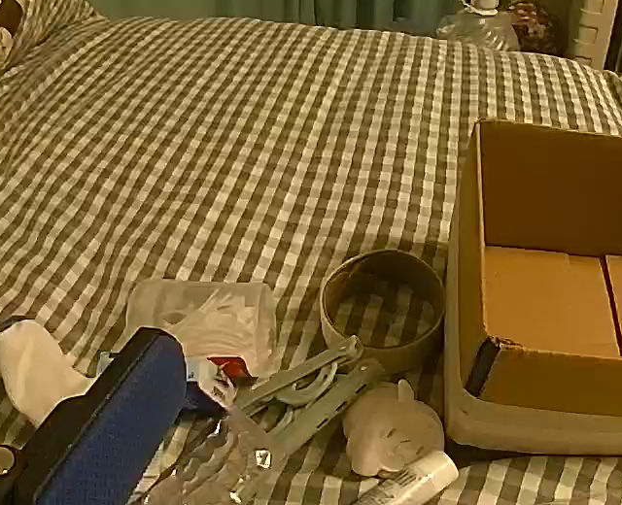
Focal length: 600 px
between the point at (535,11) and the point at (172,3) which is further from camera
The point at (535,11).
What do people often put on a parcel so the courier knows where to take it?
An address label
Which one's nearer, the tape roll at (384,310) or the checked bed at (265,143)?
The tape roll.
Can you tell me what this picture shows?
An open cardboard box and a jumble of small items, including a clear plastic container and a roll of tape, sit on a bed with a checked cover.
How far back from the lens is the point at (493,224)?
Roughly 430 mm.
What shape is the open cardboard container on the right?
Rectangular
